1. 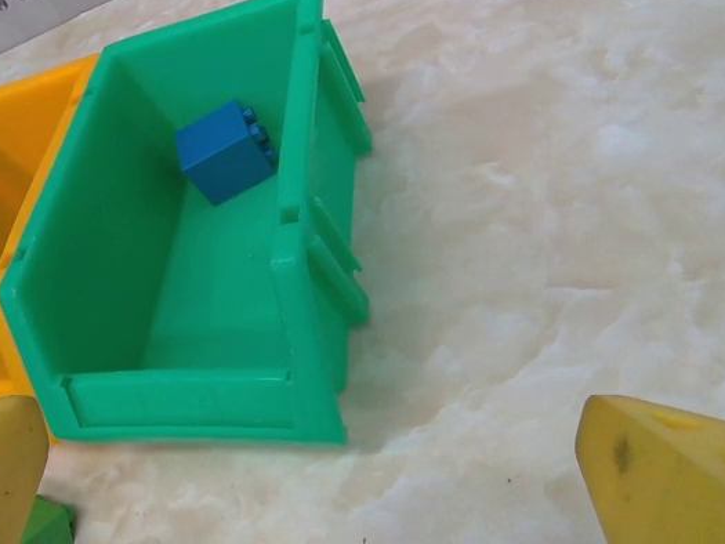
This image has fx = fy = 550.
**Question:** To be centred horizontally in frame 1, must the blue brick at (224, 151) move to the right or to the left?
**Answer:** right

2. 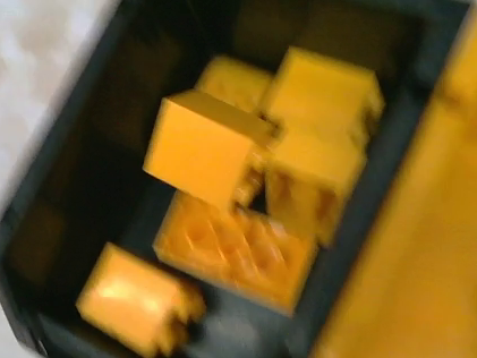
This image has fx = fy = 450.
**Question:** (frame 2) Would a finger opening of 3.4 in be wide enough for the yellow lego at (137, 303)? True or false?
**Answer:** true

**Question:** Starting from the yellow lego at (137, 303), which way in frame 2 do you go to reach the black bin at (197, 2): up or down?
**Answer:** up

